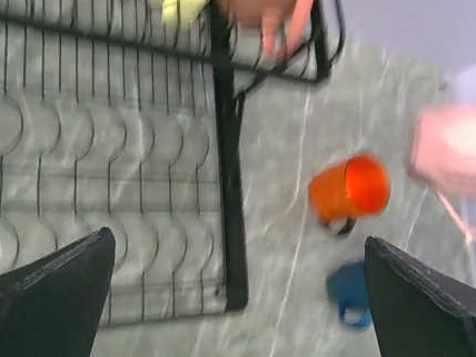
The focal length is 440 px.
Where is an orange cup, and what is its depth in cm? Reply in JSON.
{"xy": [351, 189], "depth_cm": 63.6}
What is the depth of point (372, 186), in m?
0.63
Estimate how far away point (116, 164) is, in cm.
51.4
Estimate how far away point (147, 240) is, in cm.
51.3
